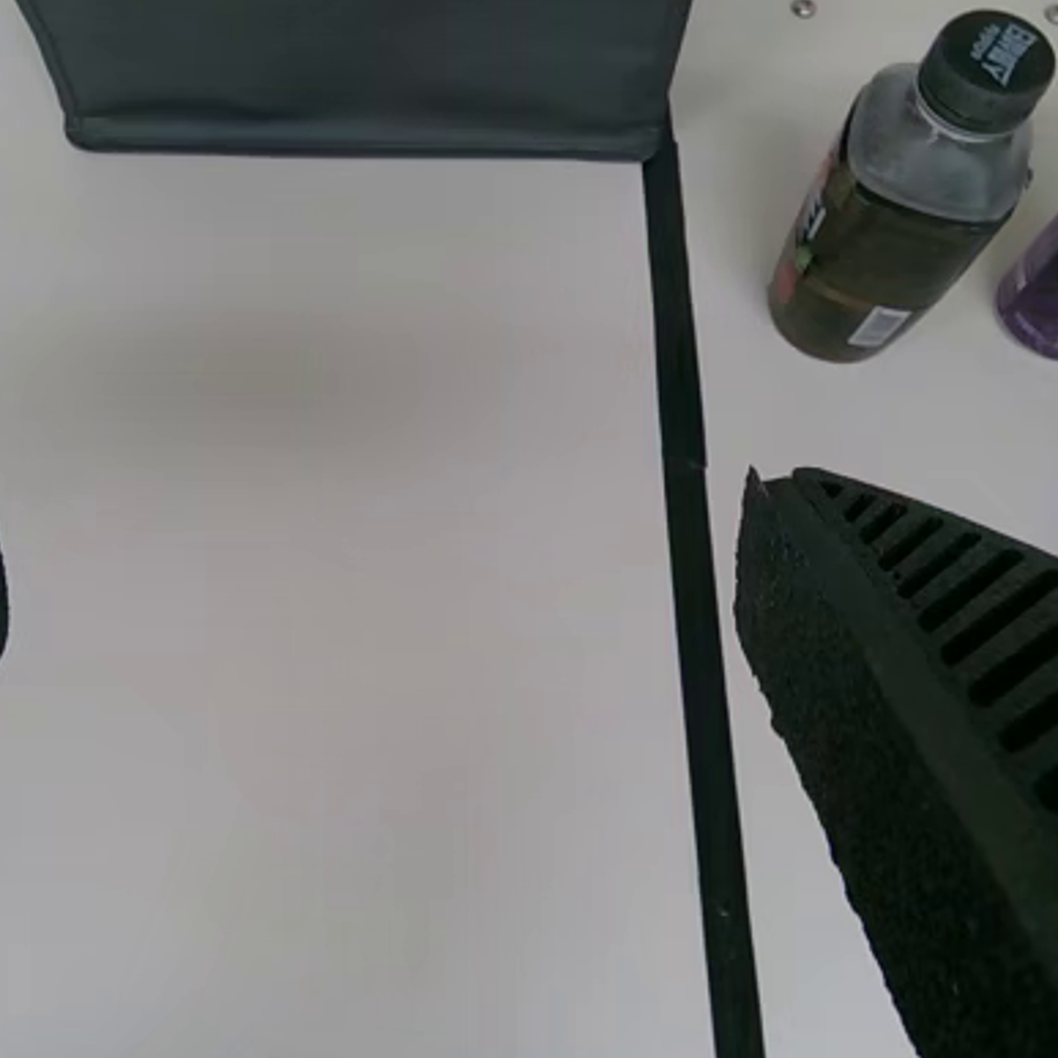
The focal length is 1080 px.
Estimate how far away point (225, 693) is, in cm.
43.1
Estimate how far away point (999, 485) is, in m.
0.471
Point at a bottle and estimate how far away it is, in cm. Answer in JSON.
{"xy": [922, 176], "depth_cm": 38.2}
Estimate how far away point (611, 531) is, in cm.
46.1
